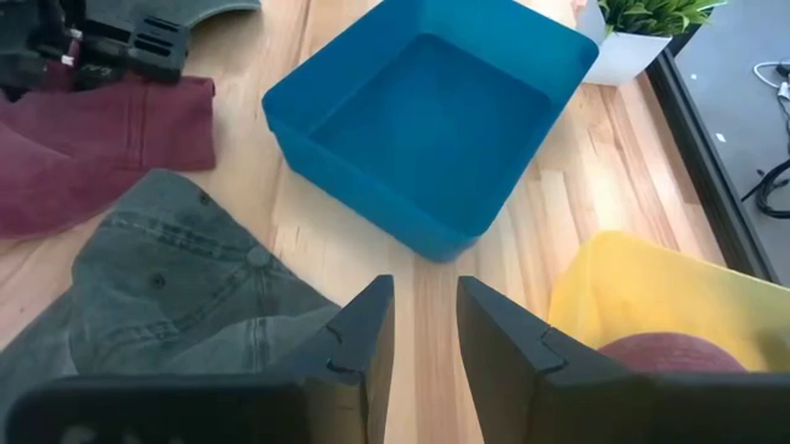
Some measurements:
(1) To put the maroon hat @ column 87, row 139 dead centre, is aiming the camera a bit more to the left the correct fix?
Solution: Yes.
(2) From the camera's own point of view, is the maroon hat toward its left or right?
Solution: Left.
